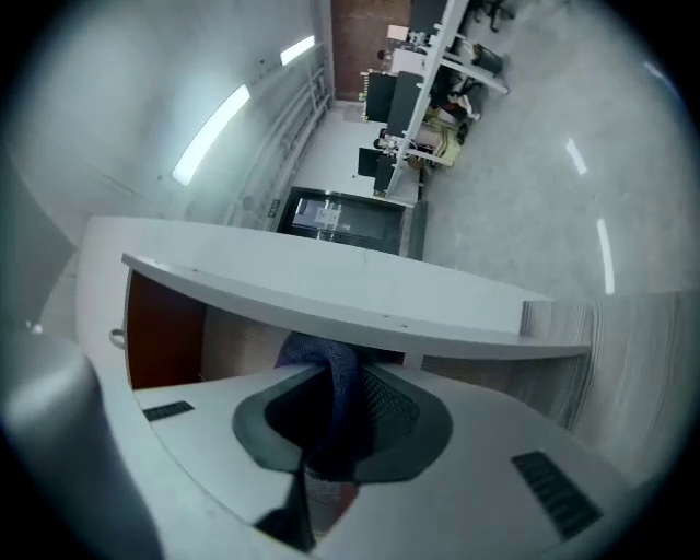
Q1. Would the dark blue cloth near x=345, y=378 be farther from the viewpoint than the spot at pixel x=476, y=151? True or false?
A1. False

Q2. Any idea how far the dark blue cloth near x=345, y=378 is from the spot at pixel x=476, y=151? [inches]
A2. Best guess: 94 in.

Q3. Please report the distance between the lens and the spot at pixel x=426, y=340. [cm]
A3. Close to 10 cm.

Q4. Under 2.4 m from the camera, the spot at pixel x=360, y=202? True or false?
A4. False

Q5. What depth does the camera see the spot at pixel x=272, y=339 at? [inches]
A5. It's roughly 9 in from the lens.

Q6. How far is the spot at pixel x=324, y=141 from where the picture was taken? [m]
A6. Somewhere near 3.09 m.

